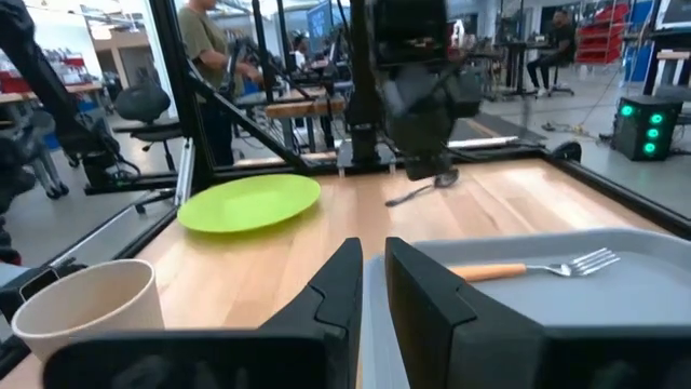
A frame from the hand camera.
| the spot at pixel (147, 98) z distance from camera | 290 centimeters |
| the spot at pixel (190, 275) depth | 45 centimeters |
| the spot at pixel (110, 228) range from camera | 281 centimeters |
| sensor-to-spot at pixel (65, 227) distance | 288 centimeters |
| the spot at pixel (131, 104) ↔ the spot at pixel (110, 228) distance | 103 centimeters |
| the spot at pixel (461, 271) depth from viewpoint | 38 centimeters |
